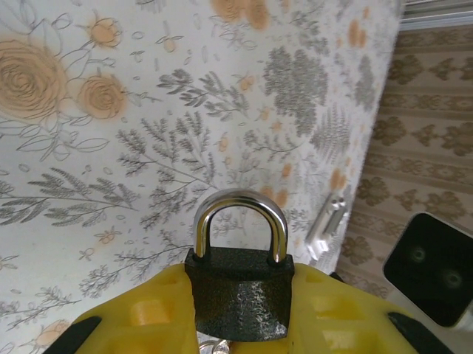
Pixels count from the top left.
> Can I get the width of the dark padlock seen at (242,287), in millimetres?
32 mm
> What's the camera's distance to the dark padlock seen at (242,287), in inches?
3.1 in
